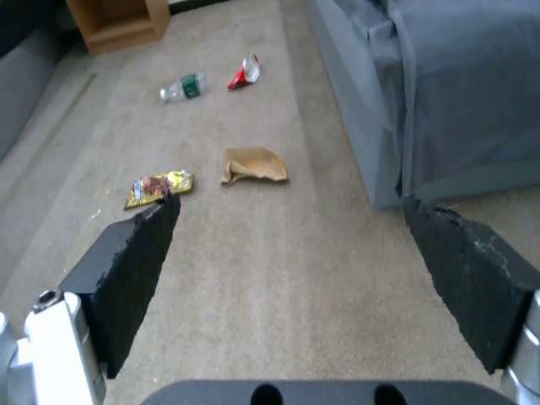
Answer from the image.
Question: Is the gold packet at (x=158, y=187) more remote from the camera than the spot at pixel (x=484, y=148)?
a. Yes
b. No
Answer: a. Yes

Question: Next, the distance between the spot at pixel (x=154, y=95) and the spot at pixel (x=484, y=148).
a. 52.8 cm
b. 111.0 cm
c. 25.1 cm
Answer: b. 111.0 cm

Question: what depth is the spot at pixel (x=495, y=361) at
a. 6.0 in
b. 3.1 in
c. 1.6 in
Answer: b. 3.1 in

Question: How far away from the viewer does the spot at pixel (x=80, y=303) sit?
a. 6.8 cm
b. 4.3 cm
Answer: a. 6.8 cm

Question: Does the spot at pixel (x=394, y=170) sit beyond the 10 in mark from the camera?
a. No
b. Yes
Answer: b. Yes

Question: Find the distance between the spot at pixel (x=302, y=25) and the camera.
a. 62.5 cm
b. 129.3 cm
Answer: b. 129.3 cm

